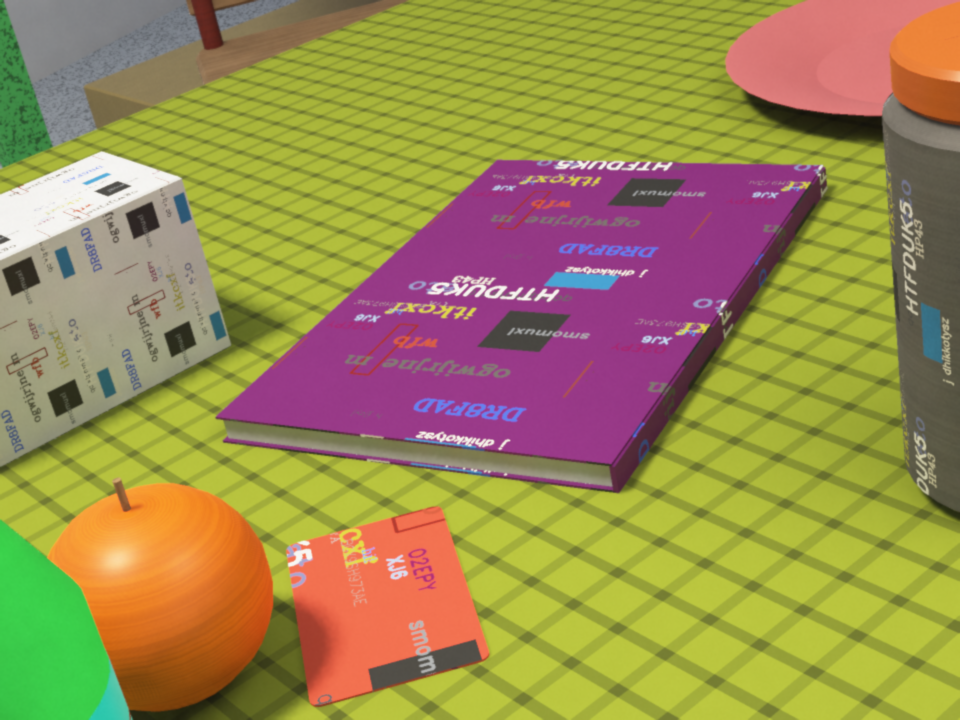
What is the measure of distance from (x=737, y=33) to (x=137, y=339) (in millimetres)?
436

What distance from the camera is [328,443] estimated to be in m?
0.572

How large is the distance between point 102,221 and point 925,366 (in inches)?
12.83

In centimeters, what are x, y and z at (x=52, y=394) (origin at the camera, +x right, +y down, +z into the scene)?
(-16.9, 1.4, 61.8)

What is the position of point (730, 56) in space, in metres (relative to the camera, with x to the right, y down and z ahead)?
(0.132, -0.160, 0.823)

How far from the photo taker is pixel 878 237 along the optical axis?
2.117 feet

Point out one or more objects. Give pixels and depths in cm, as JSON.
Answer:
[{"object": "book", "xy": [536, 322], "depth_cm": 61.0}]

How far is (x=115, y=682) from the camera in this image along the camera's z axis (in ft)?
1.074

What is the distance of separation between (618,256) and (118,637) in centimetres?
29.6

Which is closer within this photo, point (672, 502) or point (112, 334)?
point (672, 502)

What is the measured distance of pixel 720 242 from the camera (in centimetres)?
64.2

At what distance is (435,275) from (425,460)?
0.132 meters

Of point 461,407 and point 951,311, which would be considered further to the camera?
point 461,407

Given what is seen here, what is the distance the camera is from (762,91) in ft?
2.532

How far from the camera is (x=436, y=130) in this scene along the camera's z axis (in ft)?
2.813

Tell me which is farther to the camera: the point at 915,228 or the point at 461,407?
the point at 461,407

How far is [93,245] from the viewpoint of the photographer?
61.3cm

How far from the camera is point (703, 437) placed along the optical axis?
1.763ft
